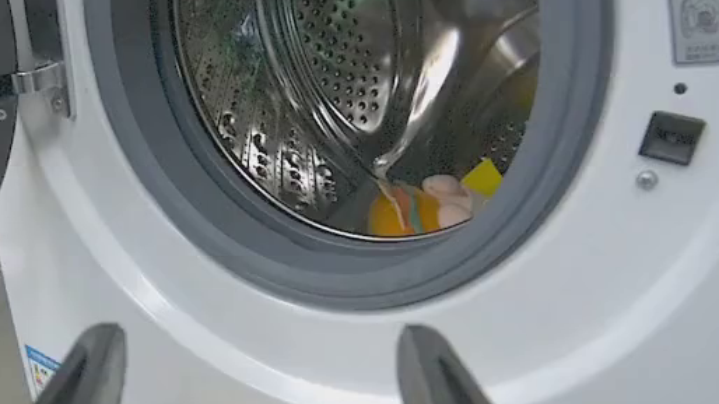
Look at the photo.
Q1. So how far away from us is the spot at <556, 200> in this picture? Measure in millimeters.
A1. That's 386 millimeters.

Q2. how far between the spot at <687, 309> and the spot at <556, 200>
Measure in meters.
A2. About 0.083 meters.

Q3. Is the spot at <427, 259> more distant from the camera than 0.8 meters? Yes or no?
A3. No.

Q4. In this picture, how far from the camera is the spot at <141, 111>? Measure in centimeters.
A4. 50.6 centimeters or so.

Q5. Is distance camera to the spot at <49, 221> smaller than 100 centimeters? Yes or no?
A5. Yes.

